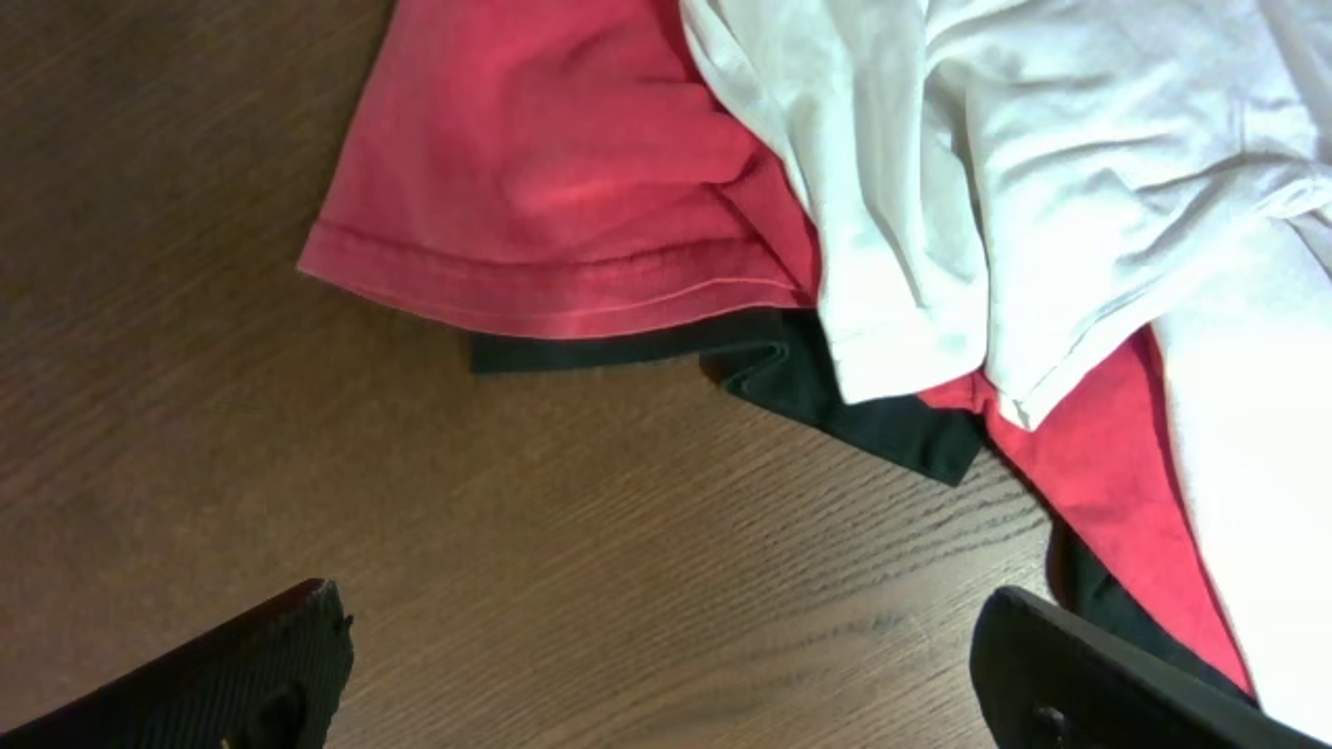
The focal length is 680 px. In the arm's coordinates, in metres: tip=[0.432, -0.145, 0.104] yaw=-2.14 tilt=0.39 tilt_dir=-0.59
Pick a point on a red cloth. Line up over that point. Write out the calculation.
Red cloth: at (552, 209)
Spot straight below the gripper: (658, 472)
Offset right in the picture ≈ -0.031 m
Offset up in the picture ≈ 0.079 m
Picture right, in the arm's axes = (cos(yaw), sin(yaw)) = (cos(-2.14), sin(-2.14)) = (-0.539, -0.842)
Picture up, in the arm's axes = (-sin(yaw), cos(yaw)) = (0.842, -0.539)
Move = offset right × picture right + offset up × picture up = -0.031 × (-0.539, -0.842) + 0.079 × (0.842, -0.539) = (0.083, -0.016) m
New position = tip + move = (0.432, -0.145) + (0.083, -0.016) = (0.515, -0.161) m
Length of the move = √(0.083² + (-0.016)²) = 0.085 m
Lined up to begin with (within 0.02 m)? 0.085 ≥ 0.02, so no
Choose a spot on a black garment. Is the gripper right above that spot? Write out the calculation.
Black garment: at (760, 346)
Spot straight below the gripper: (658, 472)
Offset right in the picture ≈ 0.029 m
Offset up in the picture ≈ 0.039 m
Picture right, in the arm's axes = (cos(yaw), sin(yaw)) = (cos(-2.14), sin(-2.14)) = (-0.539, -0.842)
Picture up, in the arm's axes = (-sin(yaw), cos(yaw)) = (0.842, -0.539)
Move = offset right × picture right + offset up × picture up = 0.029 × (-0.539, -0.842) + 0.039 × (0.842, -0.539) = (0.017, -0.045) m
New position = tip + move = (0.432, -0.145) + (0.017, -0.045) = (0.449, -0.190) m
Length of the move = √(0.017² + (-0.045)²) = 0.048 m
Lined up (within 0.02 m)? 0.048 ≥ 0.02, so no
